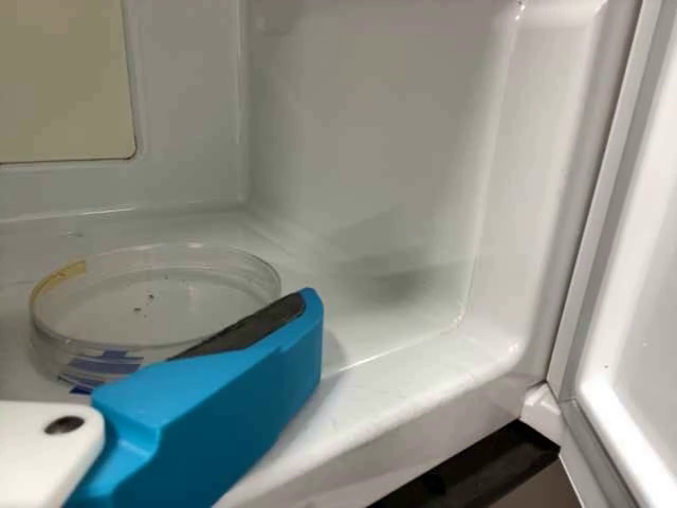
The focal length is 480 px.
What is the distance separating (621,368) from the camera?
14.3 centimetres

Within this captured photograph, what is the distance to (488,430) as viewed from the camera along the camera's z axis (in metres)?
0.166

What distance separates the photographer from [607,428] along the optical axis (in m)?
0.139

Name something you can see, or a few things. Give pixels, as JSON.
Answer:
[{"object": "petri dish", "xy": [154, 301]}]

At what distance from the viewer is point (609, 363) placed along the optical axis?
14.7 cm

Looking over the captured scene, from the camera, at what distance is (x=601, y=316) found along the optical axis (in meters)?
0.146

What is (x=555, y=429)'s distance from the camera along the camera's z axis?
163 mm

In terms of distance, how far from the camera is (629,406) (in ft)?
0.453

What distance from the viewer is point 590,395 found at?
0.150 m
